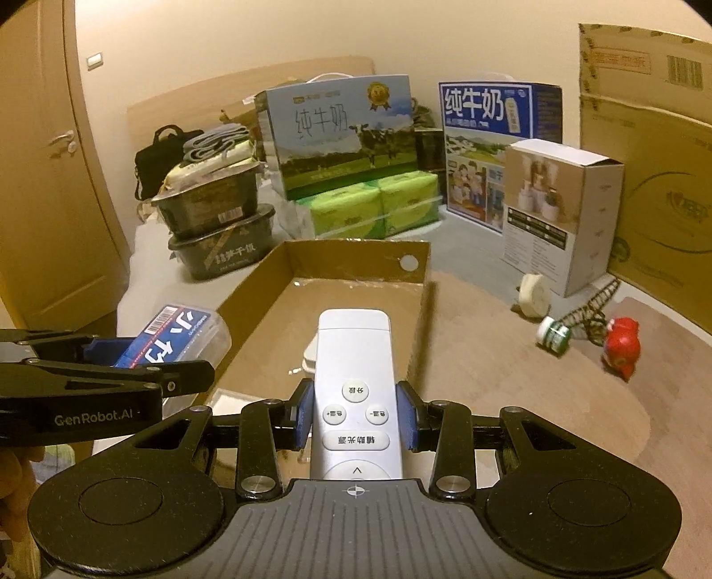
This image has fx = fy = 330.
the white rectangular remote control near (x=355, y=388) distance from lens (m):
0.135
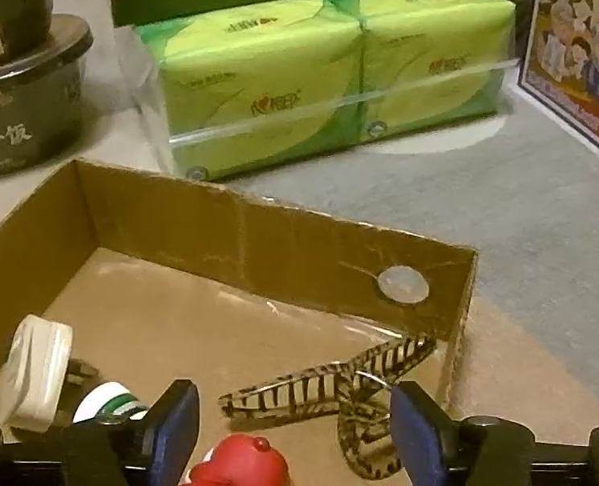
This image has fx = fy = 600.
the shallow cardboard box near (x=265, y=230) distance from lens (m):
0.283
